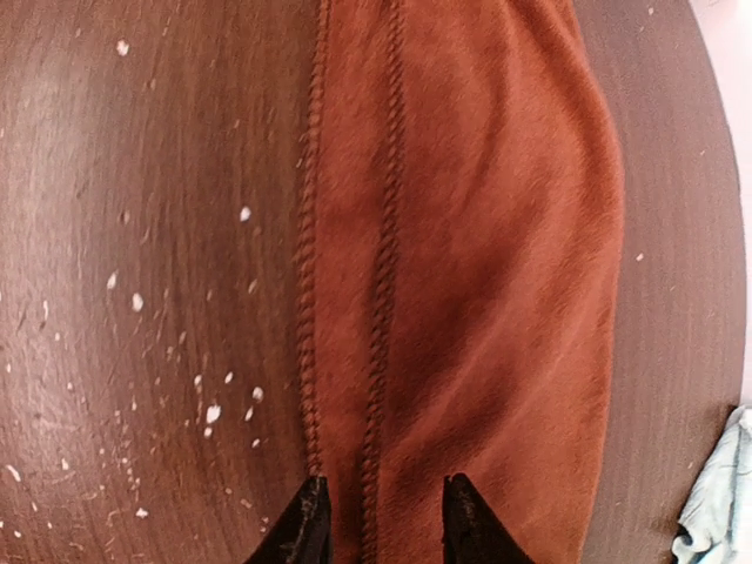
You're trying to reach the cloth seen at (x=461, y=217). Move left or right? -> The answer is right.
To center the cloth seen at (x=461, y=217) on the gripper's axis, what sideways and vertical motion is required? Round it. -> Go 0.03 metres right and 0.05 metres up.
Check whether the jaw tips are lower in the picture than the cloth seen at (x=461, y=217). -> Yes.
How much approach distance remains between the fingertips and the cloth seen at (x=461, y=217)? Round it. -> 0.08 metres ahead.
